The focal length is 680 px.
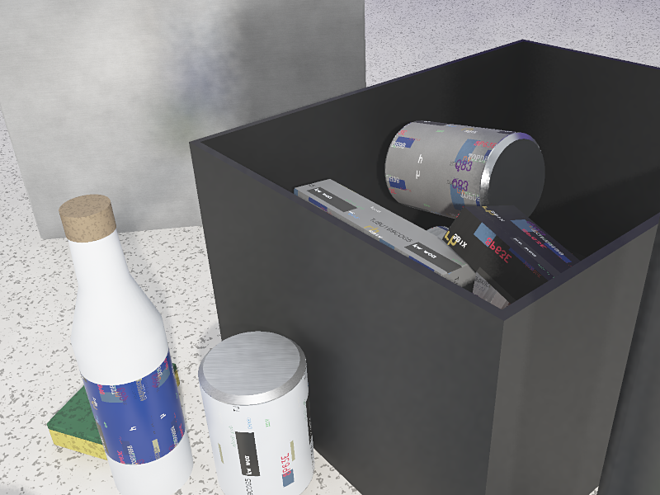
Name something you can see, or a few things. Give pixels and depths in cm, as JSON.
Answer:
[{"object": "can", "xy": [464, 168], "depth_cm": 49.4}, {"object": "box", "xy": [507, 249], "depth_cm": 42.3}, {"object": "bottle", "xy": [124, 358], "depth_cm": 43.1}]

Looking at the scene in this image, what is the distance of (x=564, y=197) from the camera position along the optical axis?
2.439 ft

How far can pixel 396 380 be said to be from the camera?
1.318 feet

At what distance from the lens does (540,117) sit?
0.731 metres

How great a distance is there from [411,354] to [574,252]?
445 millimetres

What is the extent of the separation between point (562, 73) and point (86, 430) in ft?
1.831

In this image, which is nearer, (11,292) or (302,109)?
(302,109)

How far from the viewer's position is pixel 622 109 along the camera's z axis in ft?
2.142

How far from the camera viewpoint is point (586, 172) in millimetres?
710

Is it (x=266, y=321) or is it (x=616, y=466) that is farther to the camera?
(x=266, y=321)

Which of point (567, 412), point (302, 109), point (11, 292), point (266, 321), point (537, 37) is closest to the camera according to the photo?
point (567, 412)

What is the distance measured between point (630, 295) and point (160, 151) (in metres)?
0.573

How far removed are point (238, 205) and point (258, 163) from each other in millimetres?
81

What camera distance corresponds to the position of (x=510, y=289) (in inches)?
16.69

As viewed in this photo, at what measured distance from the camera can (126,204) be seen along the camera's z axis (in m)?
0.833

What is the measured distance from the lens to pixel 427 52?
1.487m

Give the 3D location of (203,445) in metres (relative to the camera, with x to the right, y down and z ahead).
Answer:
(-0.102, 0.159, 0.544)

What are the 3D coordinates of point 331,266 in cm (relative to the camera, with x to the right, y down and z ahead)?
(0.1, 1.2, 41.4)
